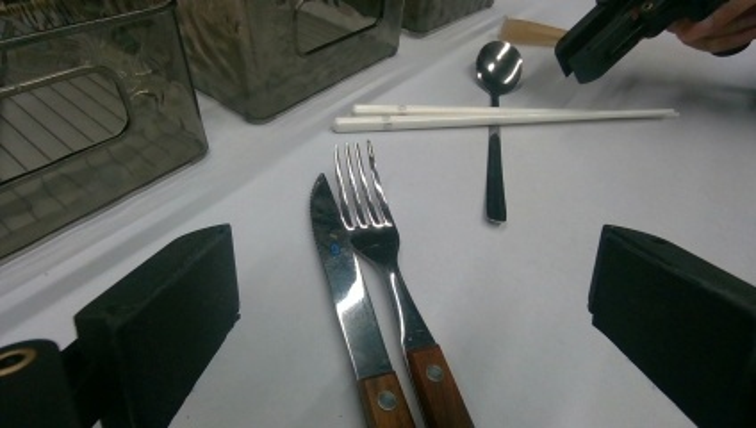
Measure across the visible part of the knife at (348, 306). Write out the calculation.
Real size ≈ 1.4 cm
Edges: (335, 311), (369, 300)
Size in pixels = √((369 - 335)² + (311 - 300)²) = 36 px
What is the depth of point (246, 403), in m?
0.13
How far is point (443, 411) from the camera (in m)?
0.12
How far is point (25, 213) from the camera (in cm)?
14.9
